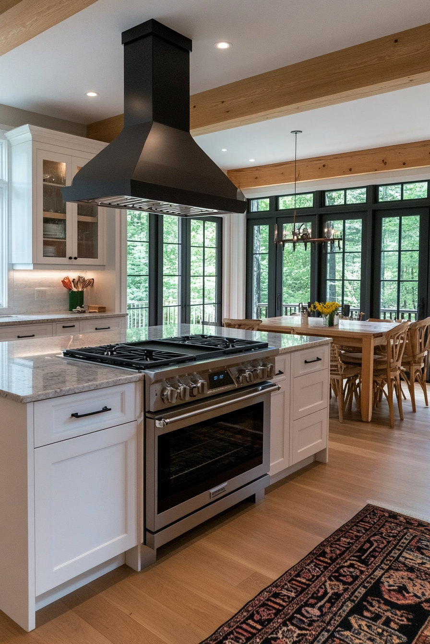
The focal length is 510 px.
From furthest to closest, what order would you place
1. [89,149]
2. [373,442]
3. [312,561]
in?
[89,149]
[373,442]
[312,561]

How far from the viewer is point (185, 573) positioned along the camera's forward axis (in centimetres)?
224

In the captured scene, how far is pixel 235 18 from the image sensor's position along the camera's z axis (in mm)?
3039

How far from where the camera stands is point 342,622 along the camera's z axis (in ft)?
6.32

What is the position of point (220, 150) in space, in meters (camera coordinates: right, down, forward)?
(0.07, -2.17, 6.42)

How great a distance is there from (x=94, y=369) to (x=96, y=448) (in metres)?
0.39

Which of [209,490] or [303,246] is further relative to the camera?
[303,246]

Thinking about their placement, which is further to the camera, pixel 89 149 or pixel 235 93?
pixel 89 149

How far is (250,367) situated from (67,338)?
125 centimetres

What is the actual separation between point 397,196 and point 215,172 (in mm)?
4138

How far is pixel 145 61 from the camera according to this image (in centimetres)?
308

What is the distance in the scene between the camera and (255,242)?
7.92 m

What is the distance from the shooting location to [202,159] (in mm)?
3152

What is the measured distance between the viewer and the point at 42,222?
472cm

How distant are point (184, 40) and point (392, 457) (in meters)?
3.22

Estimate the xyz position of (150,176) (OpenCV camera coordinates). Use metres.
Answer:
(-0.35, -0.78, 2.71)

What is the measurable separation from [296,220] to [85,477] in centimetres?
600

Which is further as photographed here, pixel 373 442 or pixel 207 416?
pixel 373 442

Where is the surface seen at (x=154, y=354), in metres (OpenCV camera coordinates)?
(-0.30, 0.16, 2.54)

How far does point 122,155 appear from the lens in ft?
9.31

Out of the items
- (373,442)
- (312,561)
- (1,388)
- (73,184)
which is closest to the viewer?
(1,388)

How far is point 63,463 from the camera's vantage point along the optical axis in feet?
6.31

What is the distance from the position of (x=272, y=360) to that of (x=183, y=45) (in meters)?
2.09
